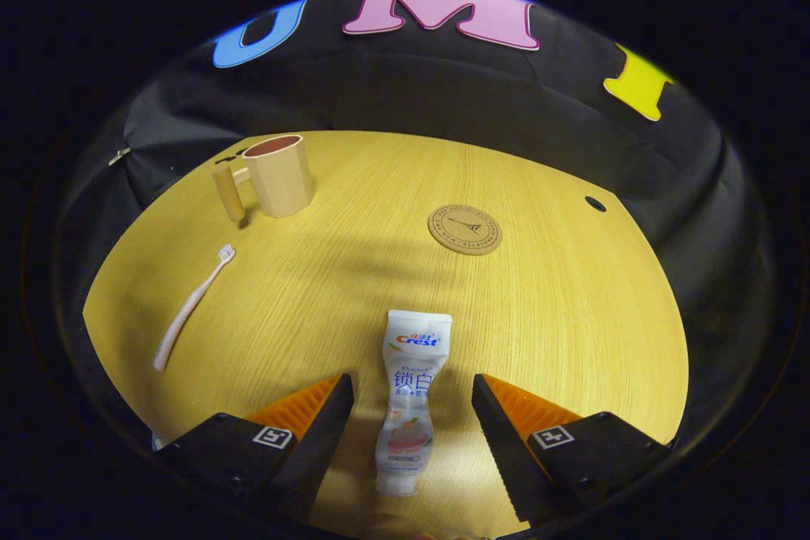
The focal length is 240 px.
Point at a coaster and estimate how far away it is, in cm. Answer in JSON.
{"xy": [464, 230], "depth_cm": 27.1}
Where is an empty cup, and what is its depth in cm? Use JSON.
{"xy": [277, 174], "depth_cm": 21.8}
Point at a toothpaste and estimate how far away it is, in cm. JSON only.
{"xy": [407, 397], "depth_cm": 13.8}
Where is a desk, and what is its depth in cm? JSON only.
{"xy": [599, 315], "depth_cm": 20.8}
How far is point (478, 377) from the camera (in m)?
0.138
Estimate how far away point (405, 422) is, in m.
0.126
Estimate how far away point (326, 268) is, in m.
0.227
